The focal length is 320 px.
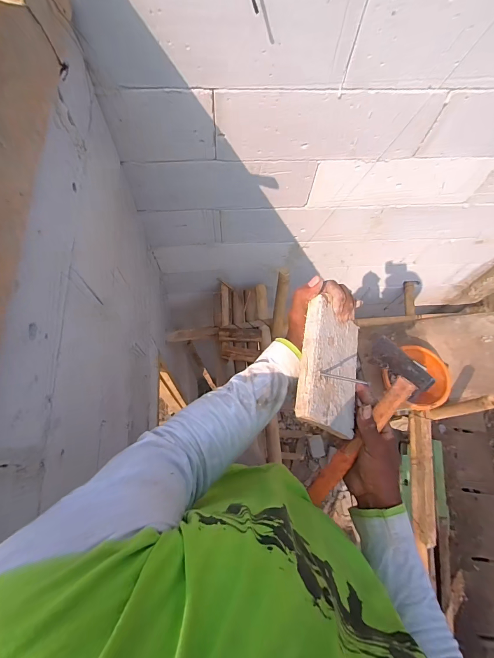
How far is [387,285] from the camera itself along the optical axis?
1852 millimetres

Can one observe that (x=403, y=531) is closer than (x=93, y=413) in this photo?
Yes

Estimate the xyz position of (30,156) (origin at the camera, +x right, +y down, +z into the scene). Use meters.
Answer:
(-0.298, -0.238, 0.447)

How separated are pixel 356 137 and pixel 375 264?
2.642 ft

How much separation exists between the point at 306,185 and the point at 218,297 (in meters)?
0.708

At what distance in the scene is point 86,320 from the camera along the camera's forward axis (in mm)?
650

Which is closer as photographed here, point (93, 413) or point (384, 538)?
point (384, 538)

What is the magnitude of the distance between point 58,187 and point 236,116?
0.533 m

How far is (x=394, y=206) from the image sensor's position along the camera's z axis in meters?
1.251

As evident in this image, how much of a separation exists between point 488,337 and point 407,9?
1.449 m

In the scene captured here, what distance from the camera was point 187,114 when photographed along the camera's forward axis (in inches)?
33.39

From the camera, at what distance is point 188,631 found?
0.487ft

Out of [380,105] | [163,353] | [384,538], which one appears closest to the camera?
[384,538]

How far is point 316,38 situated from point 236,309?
3.602ft

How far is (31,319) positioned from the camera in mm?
457

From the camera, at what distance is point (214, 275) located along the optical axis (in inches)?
62.14

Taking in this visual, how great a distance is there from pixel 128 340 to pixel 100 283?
10.08 inches

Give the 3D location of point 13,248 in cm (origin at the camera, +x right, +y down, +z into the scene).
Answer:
(-28.8, -10.0, 40.0)

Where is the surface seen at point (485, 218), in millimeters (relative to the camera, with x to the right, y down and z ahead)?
(1028, -474, 1398)

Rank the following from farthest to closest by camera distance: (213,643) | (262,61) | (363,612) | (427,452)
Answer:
1. (427,452)
2. (262,61)
3. (363,612)
4. (213,643)

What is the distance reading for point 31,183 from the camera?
1.469ft

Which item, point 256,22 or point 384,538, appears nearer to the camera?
point 384,538

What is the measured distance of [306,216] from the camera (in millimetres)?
1275
